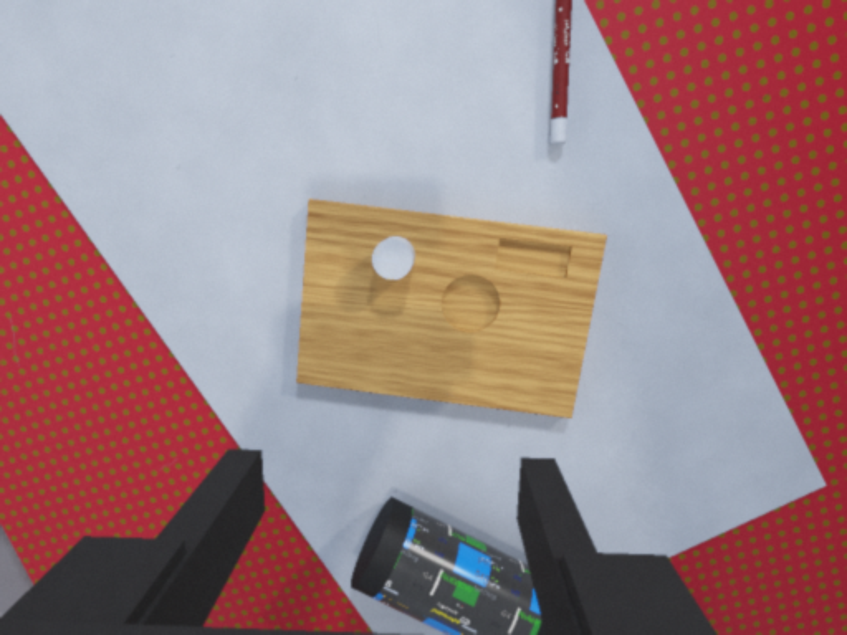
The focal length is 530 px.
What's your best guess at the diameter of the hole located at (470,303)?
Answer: 3.8 cm
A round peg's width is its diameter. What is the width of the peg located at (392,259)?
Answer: 2.5 cm
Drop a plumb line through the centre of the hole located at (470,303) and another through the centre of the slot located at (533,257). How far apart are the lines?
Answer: 4.9 cm
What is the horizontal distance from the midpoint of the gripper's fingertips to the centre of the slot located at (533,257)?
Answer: 7.8 cm
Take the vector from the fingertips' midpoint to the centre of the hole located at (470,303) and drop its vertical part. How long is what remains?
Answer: 3.0 cm
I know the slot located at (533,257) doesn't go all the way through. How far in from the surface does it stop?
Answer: 0.4 cm
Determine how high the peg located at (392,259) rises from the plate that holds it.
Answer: 2.1 cm
